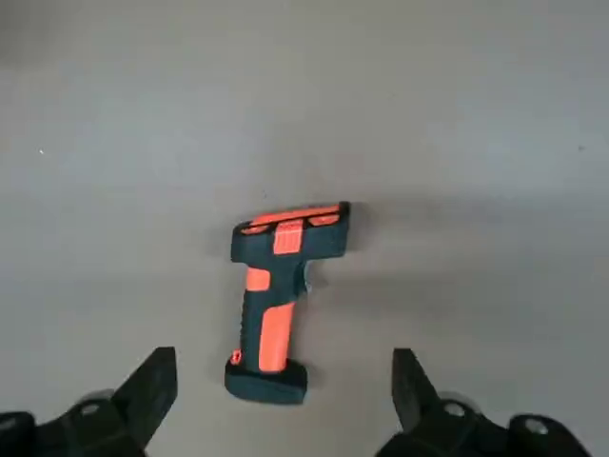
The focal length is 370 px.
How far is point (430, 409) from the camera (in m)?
0.097
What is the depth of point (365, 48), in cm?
33.1
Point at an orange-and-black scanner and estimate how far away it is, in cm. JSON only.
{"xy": [276, 245], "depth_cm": 29.9}
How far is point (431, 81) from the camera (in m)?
0.334
